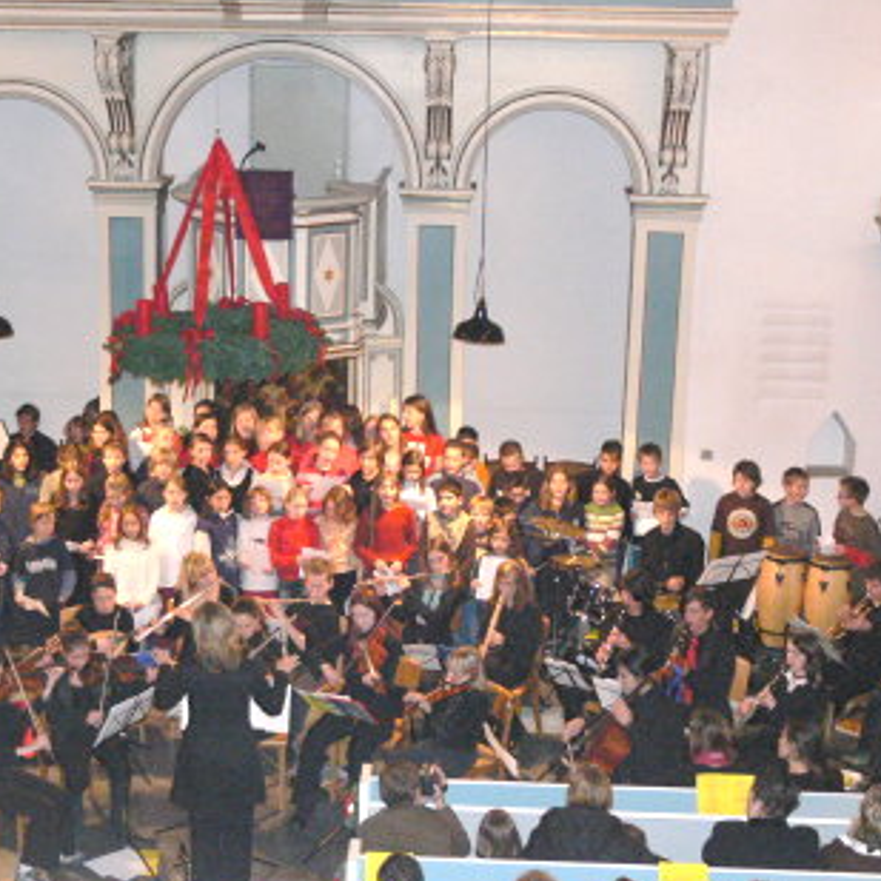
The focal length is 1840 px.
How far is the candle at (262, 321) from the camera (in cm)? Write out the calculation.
Edge pixels: (261, 301), (261, 340)
Actual span ≈ 23.5 cm
Apparent span = 340 - 301 = 39 px
Depth = focal length * actual span / apparent span = 1840 * 23.5 / 39 = 1108.7 cm
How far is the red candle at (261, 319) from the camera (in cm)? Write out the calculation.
Edge pixels: (261, 301), (261, 340)
Actual span ≈ 23.5 cm
Apparent span = 340 - 301 = 39 px
Depth = focal length * actual span / apparent span = 1840 * 23.5 / 39 = 1108.7 cm
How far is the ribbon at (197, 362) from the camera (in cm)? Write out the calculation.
Edge pixels: (196, 325), (198, 387)
Actual span ≈ 33.9 cm
Apparent span = sqrt((198 - 196)^2 + (387 - 325)^2) = 62 px
Depth = focal length * actual span / apparent span = 1840 * 33.9 / 62 = 1006.1 cm
